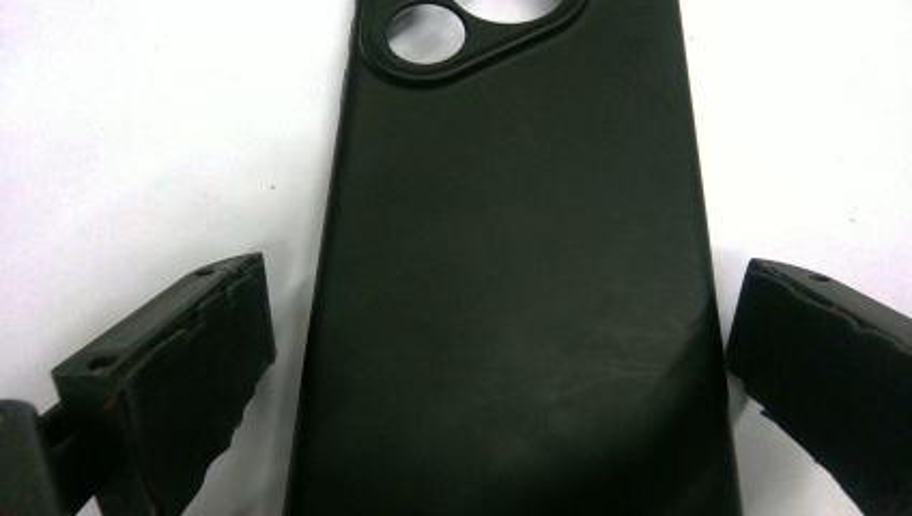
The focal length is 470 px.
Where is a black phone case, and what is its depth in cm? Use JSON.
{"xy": [515, 381], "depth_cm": 8.0}
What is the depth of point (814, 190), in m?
0.106
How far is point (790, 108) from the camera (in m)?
0.113
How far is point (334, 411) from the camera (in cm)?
7.9
